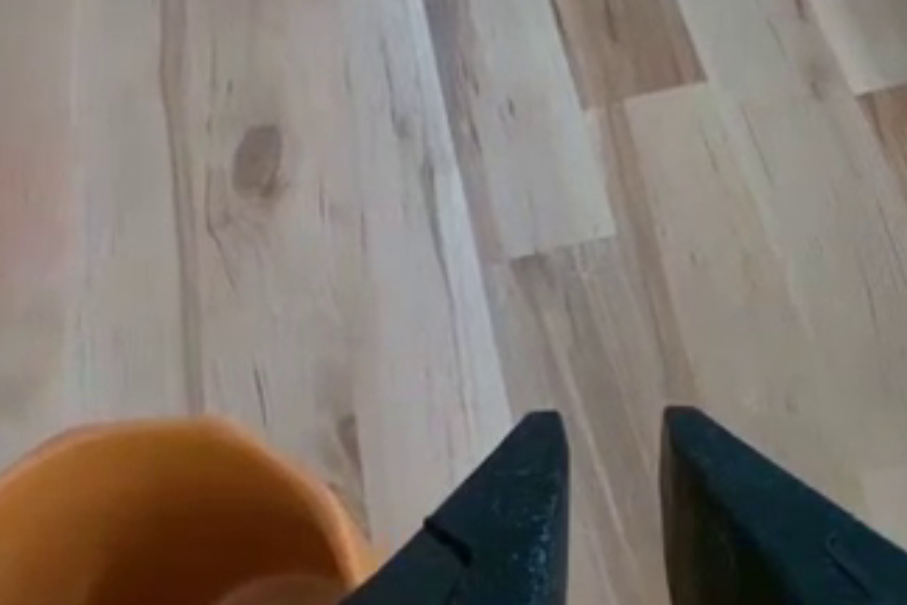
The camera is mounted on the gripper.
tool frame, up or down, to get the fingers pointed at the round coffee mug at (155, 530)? The gripper should go down.
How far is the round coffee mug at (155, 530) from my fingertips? The round coffee mug at (155, 530) is 0.132m away.
